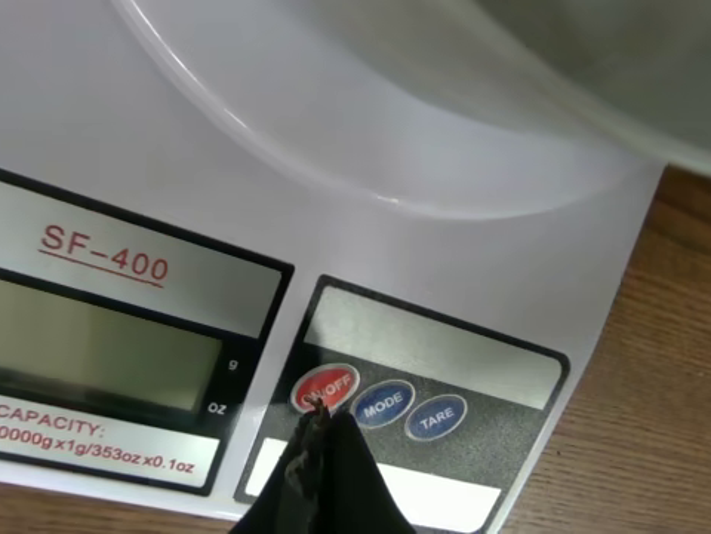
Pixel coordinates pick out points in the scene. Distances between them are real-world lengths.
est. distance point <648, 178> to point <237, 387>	11 cm
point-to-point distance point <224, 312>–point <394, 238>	4 cm
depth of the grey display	9 cm
